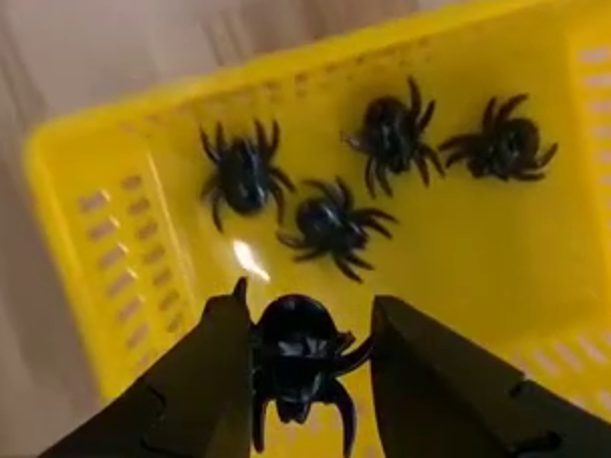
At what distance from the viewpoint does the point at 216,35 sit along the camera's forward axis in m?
0.19

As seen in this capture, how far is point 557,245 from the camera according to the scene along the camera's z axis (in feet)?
0.67

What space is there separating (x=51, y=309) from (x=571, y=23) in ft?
0.57

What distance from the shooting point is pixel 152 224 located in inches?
7.46

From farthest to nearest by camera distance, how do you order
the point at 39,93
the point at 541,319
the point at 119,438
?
1. the point at 541,319
2. the point at 39,93
3. the point at 119,438

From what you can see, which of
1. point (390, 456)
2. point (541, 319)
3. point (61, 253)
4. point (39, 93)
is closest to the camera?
point (390, 456)

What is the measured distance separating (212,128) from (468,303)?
0.10 meters

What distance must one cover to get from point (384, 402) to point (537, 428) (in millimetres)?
33

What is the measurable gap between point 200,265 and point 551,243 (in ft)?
0.35

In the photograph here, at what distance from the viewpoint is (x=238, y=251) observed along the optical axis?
0.20m

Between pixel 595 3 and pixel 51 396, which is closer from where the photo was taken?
pixel 595 3

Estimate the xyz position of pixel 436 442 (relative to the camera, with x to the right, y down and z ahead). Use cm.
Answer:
(1.5, 2.5, 7.7)

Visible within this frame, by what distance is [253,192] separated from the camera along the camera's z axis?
7.62 inches

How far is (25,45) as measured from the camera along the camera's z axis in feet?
0.61

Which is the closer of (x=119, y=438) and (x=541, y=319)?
(x=119, y=438)

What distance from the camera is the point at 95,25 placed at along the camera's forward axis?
18.5cm

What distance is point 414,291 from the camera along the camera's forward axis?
205 millimetres

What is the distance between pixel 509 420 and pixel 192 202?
0.467 ft

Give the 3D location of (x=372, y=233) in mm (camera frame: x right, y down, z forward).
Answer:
(20, 1, 201)

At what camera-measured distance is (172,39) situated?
187mm

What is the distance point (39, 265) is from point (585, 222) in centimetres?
16.8

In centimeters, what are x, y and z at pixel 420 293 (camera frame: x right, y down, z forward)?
(3.5, 2.0, 20.6)

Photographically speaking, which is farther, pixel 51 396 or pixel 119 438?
pixel 51 396
